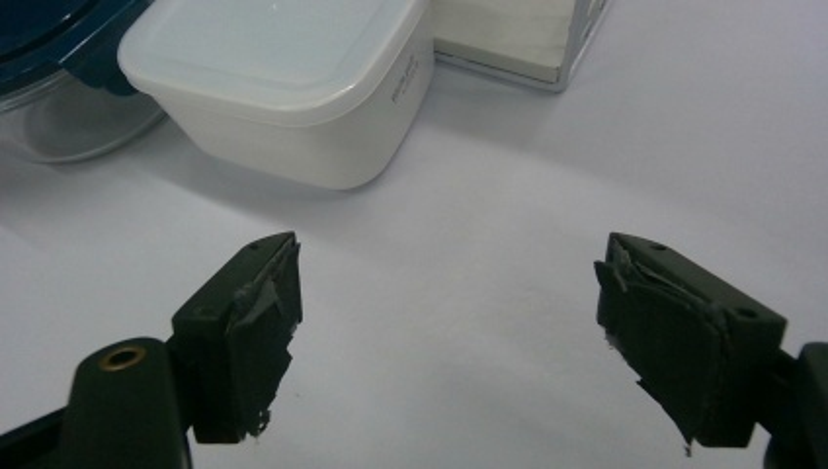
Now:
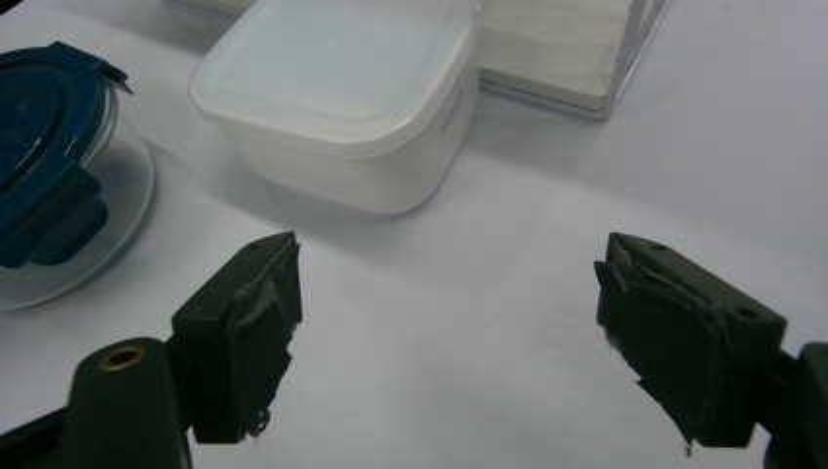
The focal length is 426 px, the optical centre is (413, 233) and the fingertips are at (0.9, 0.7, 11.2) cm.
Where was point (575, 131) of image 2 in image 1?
[530, 104]
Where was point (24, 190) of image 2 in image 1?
out of view
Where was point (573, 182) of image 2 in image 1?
[530, 156]
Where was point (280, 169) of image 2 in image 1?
[223, 142]
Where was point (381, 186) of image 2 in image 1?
[329, 158]
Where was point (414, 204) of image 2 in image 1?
[368, 178]
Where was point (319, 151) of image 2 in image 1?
[259, 120]
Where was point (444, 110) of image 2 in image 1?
[393, 78]
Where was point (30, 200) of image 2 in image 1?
out of view
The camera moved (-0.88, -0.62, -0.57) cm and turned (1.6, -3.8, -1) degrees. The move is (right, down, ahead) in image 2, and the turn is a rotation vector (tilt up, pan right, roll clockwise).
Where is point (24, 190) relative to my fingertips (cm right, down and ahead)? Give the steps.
Same point in image 1: out of view, so can't triangulate
Depth ≈ 17.6 cm
Right of the camera = (x - centre x) · depth / focal length = (24 - 413) · 17.6 / 426 = -16.1 cm
Down from the camera = (y - centre y) · depth / focal length = (190 - 233) · 17.6 / 426 = -1.8 cm
Offset = (right, down, depth) - fingertips = (-16.1, -1.8, 17.6) - (0.9, 0.7, 11.2) = (-17.0, -2.5, 6.4) cm
Between the fingers? no
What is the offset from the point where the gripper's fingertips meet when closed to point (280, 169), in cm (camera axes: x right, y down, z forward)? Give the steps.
Same point in image 1: (223, 142)
Lens distortion: small
Corrected for the turn = (223, 142) rotated by (-1.6, 3.8, 1) degrees = (258, 154)
Disparity in x = 258 - 280 = -22 px
Pixels from centre = 258 - 413 = -155 px
Depth = (focal length · move right - pixels from centre · move ahead) / disparity = (426 · (-0.88) - (-155) · (-0.57)) / (-22) = (-374.88 - 88.35) / (-22) = -463.23 / (-22) = 21.1 cm
Right of the camera = (x - centre x) · depth / focal length = (280 - 413) · 21.1 / 426 = -6.6 cm
Down from the camera = (y - centre y) · depth / focal length = (169 - 233) · 21.1 / 426 = -3.2 cm
Offset = (right, down, depth) - fingertips = (-6.6, -3.2, 21.1) - (0.9, 0.7, 11.2) = (-7.5, -3.9, 9.9) cm
Between the fingers? no
